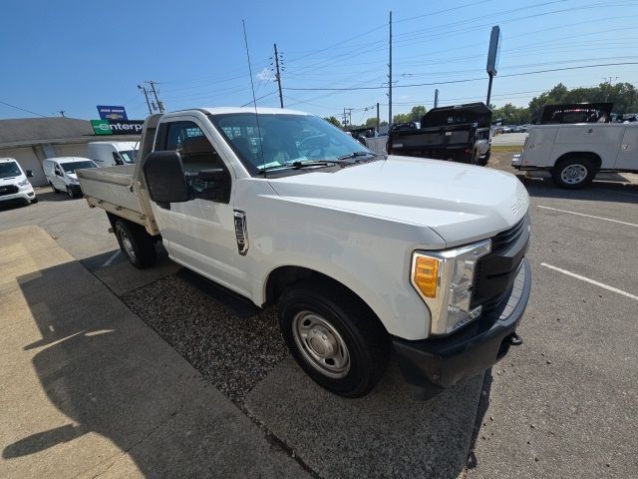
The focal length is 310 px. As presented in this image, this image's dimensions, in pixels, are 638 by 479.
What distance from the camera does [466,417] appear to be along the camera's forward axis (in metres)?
2.02

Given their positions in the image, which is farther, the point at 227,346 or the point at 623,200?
the point at 623,200

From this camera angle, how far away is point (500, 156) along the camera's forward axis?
55.6 feet

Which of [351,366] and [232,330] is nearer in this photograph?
[351,366]

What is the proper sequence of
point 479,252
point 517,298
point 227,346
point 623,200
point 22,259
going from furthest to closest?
point 623,200 > point 22,259 > point 227,346 > point 517,298 > point 479,252

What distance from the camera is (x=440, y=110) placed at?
40.2 ft

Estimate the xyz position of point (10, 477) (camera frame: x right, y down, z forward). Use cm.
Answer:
(-183, 141, 183)

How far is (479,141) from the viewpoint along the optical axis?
30.1ft

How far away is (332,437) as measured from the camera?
1.93 m

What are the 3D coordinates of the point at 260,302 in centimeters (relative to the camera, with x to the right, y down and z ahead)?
(-46, 50, 242)

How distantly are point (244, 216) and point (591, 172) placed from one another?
1005cm

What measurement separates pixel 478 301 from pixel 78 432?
8.86 feet

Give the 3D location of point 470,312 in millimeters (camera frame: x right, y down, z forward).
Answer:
(785, 381, 1600)

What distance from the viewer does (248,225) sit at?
2.18 m

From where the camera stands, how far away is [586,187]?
344 inches

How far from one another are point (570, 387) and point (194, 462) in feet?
8.45

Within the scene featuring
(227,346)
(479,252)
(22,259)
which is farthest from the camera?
(22,259)

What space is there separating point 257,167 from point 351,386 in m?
1.66

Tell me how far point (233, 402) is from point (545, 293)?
3.40m

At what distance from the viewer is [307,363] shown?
232 centimetres

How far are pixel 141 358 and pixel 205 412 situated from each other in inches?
40.5

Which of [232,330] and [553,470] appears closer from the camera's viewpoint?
[553,470]

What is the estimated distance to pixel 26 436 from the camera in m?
2.09
